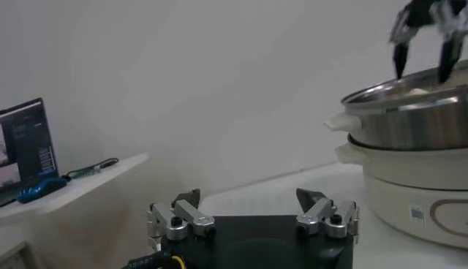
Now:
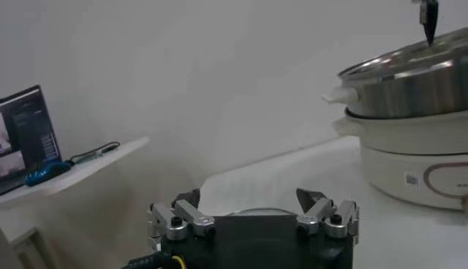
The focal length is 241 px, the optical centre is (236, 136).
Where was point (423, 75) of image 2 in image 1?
[429, 109]
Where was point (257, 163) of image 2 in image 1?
[257, 184]
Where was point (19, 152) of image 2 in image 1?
[15, 165]
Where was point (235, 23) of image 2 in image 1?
[239, 44]
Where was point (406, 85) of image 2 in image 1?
[410, 118]
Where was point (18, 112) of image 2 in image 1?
[18, 124]
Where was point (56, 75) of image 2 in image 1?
[59, 88]
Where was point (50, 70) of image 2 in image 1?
[53, 83]
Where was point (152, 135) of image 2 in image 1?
[151, 151]
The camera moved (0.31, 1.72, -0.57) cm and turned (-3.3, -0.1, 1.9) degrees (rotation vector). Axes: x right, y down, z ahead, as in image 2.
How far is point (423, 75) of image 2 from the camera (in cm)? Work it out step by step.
Match in image 1: (429, 109)
Lens distortion: small
With the camera's turn undone = (429, 109) rotated by (3.3, 0.1, -1.9) degrees = (430, 88)
Disparity in y = 88 - 75 = 13 px
Pixels from centre = 88 - 136 = -48 px
Depth = (focal length · move down - pixels from centre · move ahead) / disparity = (241 · 1.72 - (-48) · (-0.57)) / 13 = (414.52 - 27.36) / 13 = 387.16 / 13 = 29.8 cm
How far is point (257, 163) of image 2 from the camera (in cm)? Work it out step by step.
Match in image 1: (257, 184)
Lens distortion: small
With the camera's turn undone = (257, 184) rotated by (3.3, 0.1, -1.9) degrees = (259, 169)
Disparity in y = 169 - 163 = 6 px, too small to triangulate
Estimated depth ≈ 78.1 cm
